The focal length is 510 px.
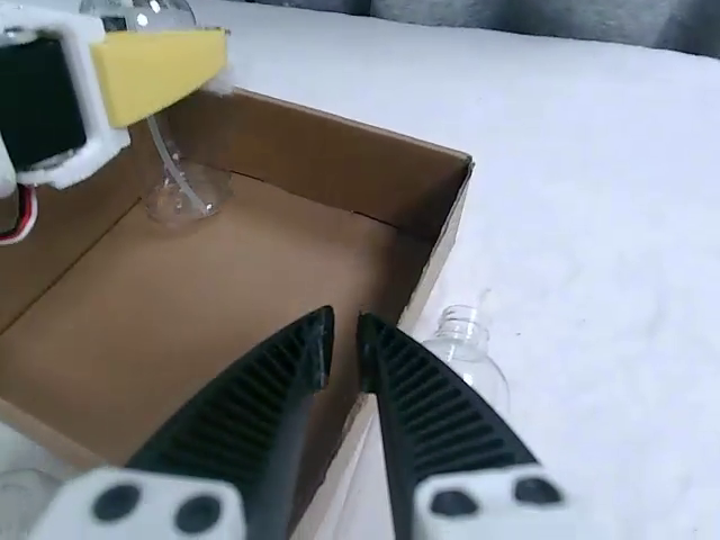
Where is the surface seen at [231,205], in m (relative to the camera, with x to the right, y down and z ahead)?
(-0.072, -0.033, 0.260)

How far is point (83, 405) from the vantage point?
19.7cm

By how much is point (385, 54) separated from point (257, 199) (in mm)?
204

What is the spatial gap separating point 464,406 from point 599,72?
1.208 feet

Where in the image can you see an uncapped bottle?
[467,350]

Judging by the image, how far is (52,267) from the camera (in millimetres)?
230

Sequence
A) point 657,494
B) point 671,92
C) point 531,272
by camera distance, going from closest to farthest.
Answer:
1. point 657,494
2. point 531,272
3. point 671,92

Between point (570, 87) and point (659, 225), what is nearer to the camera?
point (659, 225)

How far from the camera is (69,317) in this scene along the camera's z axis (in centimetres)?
22.1

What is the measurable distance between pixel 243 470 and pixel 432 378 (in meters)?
0.043

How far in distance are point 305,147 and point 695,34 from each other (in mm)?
328

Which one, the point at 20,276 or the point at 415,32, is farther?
the point at 415,32

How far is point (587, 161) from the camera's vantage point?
1.040 ft

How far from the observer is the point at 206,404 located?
9.5 centimetres

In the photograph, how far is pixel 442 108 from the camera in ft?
1.160

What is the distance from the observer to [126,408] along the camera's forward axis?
0.645 ft

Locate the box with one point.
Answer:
(339,140)

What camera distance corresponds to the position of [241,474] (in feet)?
0.270

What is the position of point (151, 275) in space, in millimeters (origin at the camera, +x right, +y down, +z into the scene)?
(-101, 2, 234)
